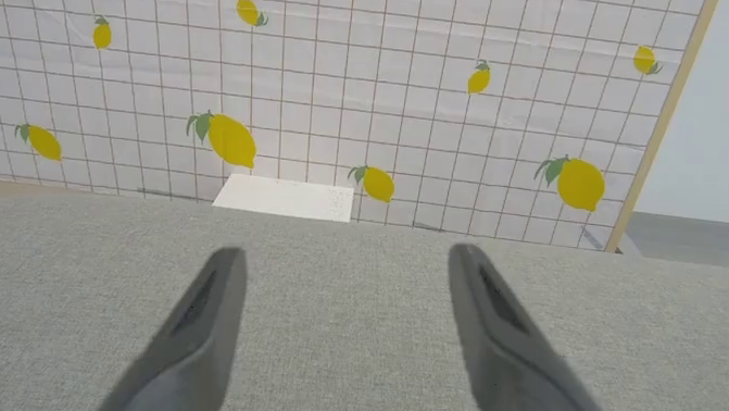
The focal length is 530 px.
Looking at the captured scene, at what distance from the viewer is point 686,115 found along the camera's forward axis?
3.379ft

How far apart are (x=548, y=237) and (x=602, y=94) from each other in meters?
0.26

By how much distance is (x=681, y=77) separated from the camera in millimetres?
829

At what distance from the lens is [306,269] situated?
1.137 feet

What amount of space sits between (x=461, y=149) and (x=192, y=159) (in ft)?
1.51

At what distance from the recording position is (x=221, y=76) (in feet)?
2.78

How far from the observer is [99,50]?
0.83 metres

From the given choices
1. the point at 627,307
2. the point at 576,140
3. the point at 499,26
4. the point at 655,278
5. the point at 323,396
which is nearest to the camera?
the point at 323,396

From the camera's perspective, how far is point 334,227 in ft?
1.33

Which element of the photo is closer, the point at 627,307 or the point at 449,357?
the point at 449,357

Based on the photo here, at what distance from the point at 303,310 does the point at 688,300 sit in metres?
0.26

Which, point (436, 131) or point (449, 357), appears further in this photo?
point (436, 131)

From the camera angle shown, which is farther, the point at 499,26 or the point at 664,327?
the point at 499,26

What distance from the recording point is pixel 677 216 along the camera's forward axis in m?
1.14

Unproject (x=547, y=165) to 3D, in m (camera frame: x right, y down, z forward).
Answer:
(0.298, -0.066, 0.902)

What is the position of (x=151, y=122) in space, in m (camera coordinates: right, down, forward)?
(-0.366, -0.143, 0.889)

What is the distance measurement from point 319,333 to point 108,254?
0.525 ft

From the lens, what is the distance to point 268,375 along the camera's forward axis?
259 mm

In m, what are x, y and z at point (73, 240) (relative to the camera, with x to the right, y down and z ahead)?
(-0.204, 0.024, 0.356)

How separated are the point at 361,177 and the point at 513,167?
25.3cm

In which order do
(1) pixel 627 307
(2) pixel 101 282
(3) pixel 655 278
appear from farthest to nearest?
(3) pixel 655 278, (1) pixel 627 307, (2) pixel 101 282

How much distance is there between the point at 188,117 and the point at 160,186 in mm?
149

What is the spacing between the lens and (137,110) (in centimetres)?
87.8
